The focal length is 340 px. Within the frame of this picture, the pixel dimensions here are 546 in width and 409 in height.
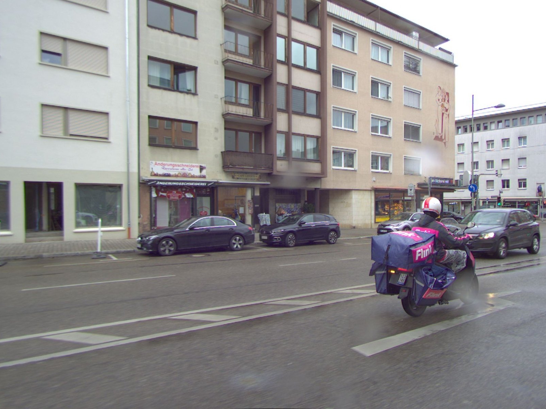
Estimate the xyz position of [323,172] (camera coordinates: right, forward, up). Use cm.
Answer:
(338, 2268, 206)

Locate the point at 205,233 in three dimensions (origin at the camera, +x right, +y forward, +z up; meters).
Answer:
(-2.59, 12.99, -1.10)

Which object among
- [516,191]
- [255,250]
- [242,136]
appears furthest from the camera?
[516,191]

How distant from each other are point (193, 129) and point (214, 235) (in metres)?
8.59

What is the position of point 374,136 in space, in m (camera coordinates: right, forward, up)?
(8.01, 26.51, 5.17)

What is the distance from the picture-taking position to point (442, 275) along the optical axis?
4905mm

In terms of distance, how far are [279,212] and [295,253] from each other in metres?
10.6

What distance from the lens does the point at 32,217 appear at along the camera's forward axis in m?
16.4

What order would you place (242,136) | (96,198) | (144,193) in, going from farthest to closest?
(242,136), (144,193), (96,198)

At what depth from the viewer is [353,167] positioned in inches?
987

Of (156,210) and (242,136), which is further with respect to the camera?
(242,136)

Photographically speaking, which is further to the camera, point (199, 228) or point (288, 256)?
point (199, 228)

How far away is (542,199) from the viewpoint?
2070 inches

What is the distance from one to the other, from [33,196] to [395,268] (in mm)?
17080

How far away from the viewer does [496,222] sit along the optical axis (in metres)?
11.5

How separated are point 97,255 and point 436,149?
29.7m

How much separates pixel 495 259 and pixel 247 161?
13.1 m

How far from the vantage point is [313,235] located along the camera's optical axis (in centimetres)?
1610

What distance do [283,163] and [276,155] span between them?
0.67 m

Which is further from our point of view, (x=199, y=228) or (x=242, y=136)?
(x=242, y=136)

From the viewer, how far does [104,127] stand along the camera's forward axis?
52.4 feet

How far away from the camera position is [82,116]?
50.8 ft

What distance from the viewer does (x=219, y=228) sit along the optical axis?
13319 mm
